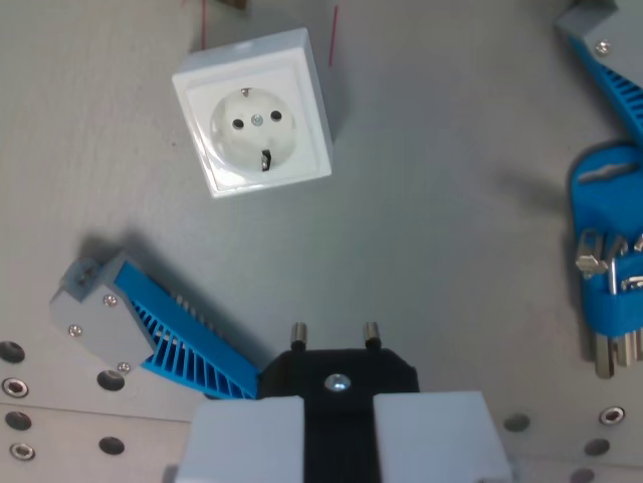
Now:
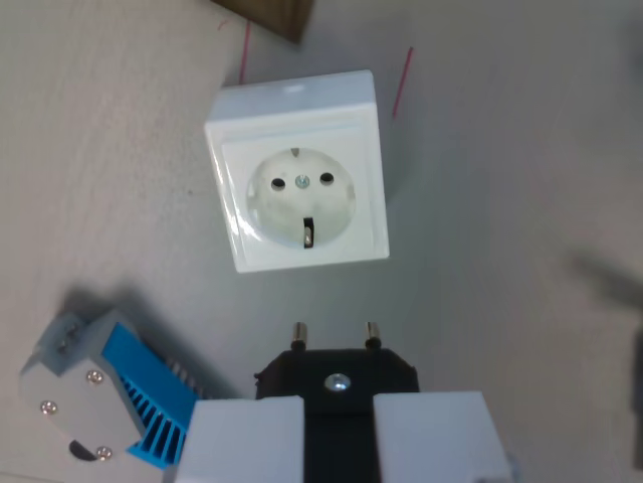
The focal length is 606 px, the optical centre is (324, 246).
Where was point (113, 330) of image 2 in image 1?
[122, 266]
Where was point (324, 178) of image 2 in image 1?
[273, 116]
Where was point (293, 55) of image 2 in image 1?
[243, 21]
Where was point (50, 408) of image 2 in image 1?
[76, 331]
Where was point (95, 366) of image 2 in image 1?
[110, 291]
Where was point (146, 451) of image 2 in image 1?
[158, 366]
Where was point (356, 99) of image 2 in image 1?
[290, 45]
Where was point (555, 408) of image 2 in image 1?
[503, 308]
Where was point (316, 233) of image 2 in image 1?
[272, 161]
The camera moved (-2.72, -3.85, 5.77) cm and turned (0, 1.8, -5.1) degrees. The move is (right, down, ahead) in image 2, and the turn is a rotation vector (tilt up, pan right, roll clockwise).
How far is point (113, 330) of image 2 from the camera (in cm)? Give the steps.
Match in image 1: (122, 266)
Lens distortion: small
Without the rotation = (122, 266) rotated by (0, -1.8, 5.1) degrees = (100, 247)
Parallax in y = 247 - 330 = -83 px
Pixels from centre = 247 - 246 = 1 px
Depth = (focal length · move down - pixels from centre · move ahead) / parallax = (606 · (-3.85) - 1 · 5.77) / (-83) = (-2333.1 - 5.77) / (-83) = -2338.87 / (-83) = 28.2 cm
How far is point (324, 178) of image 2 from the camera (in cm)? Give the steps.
Match in image 1: (273, 116)
Lens distortion: small
Without the rotation = (273, 116) rotated by (0, -1.8, 5.1) degrees = (266, 111)
Parallax in y = 111 - 178 = -67 px
Pixels from centre = 111 - 246 = -135 px
Depth = (focal length · move down - pixels from centre · move ahead) / parallax = (606 · (-3.85) - (-135) · 5.77) / (-67) = (-2333.1 - (-778.95)) / (-67) = -1554.15 / (-67) = 23.2 cm
